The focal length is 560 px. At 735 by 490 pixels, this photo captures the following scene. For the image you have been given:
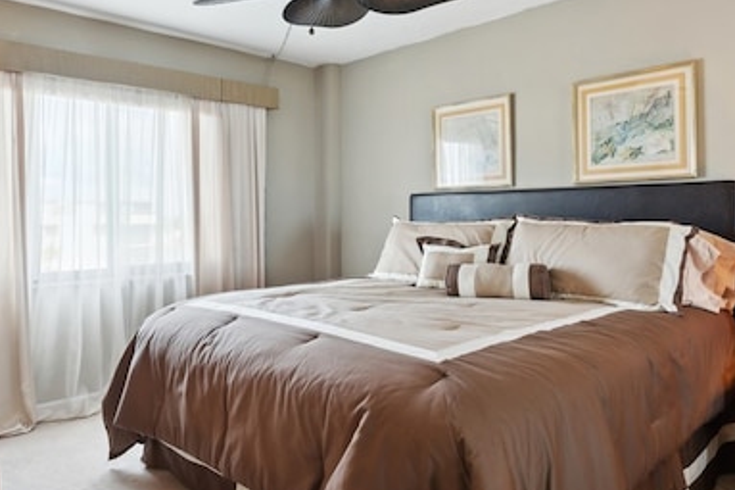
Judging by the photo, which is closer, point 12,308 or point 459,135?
point 12,308

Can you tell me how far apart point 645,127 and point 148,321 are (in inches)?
109

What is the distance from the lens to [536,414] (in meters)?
1.46

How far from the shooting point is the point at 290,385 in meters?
1.77

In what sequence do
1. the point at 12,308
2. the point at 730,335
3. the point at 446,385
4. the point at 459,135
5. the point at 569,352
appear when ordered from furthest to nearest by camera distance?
the point at 459,135
the point at 12,308
the point at 730,335
the point at 569,352
the point at 446,385

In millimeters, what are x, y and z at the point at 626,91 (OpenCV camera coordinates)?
(1462, -869, 3120)

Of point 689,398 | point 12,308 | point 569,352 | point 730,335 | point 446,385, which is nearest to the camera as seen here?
point 446,385

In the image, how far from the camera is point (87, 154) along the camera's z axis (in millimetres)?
3577

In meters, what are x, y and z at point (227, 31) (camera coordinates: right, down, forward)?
(-1.00, -1.53, 3.94)

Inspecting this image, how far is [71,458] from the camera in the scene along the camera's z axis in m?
2.90

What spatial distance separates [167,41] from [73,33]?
2.07 feet

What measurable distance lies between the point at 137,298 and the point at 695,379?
329cm

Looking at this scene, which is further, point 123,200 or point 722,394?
point 123,200

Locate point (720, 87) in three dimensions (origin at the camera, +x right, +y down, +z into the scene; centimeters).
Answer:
(179, -80, 281)

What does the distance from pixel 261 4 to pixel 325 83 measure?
1452 mm

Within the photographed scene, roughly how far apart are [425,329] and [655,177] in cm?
184

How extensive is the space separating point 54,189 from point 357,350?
2614 mm

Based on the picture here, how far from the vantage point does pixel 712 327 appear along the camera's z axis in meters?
2.44

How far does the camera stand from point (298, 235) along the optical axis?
4.86m

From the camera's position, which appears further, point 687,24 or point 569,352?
point 687,24

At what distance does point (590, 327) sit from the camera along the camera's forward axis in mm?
2041

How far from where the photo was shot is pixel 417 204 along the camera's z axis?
422 centimetres

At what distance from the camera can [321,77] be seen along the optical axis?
489 centimetres
